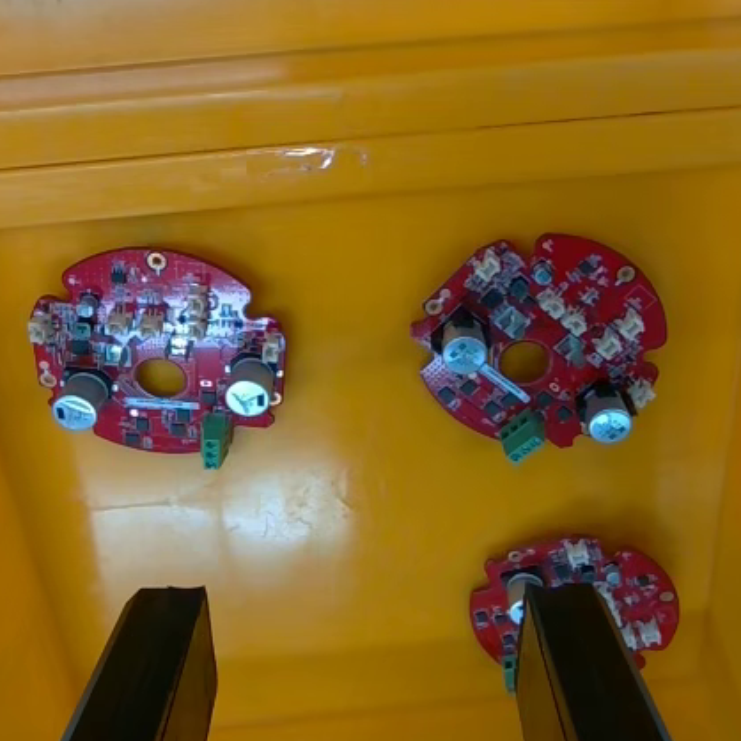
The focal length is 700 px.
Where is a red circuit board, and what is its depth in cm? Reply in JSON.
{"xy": [582, 305], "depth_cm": 25.2}
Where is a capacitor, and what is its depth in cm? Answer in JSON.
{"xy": [82, 399], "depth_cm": 24.5}
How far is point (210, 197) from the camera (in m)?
0.181
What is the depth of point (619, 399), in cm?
25.9
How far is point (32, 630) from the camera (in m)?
0.292
